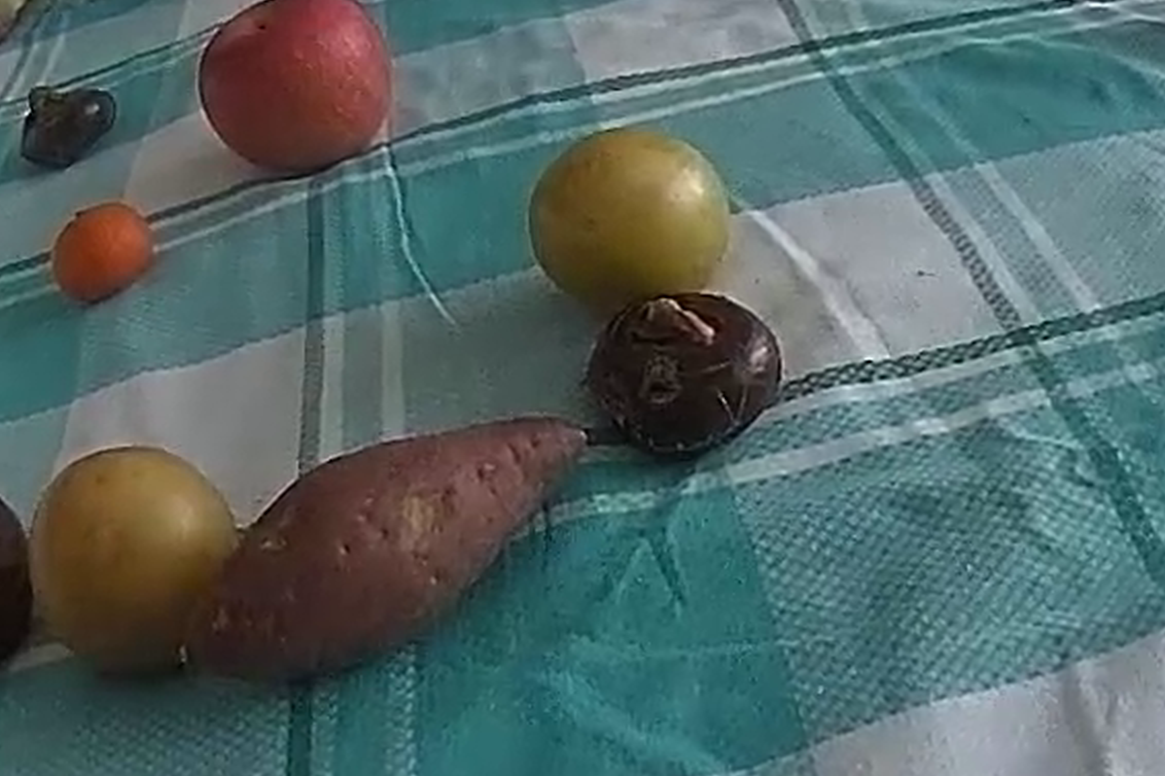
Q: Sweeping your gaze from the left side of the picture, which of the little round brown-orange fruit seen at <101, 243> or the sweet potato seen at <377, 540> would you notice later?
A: the sweet potato
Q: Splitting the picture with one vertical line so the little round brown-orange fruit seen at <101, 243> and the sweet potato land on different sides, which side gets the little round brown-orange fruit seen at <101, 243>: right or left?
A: left
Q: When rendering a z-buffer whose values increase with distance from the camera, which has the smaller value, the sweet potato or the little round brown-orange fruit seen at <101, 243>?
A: the sweet potato
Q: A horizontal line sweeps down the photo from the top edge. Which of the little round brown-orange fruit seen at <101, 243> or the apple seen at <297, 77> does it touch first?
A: the apple
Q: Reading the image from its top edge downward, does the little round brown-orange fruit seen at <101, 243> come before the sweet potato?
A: yes
